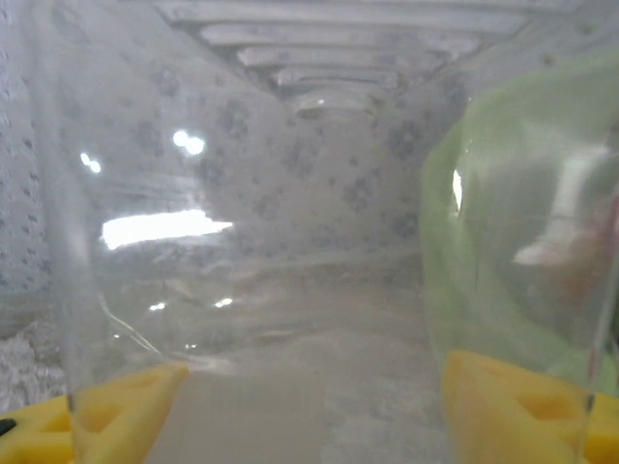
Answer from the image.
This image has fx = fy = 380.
Quick one: depth of the spot at (34, 175)?
1) 48.4 centimeters
2) 86.8 centimeters
=> 1
Pick the farther one: the spot at (4, 315) or the spot at (320, 342).
1) the spot at (320, 342)
2) the spot at (4, 315)
=> 2
Estimate depth: the spot at (311, 360).
1) 46.1 centimeters
2) 23.9 centimeters
=> 1
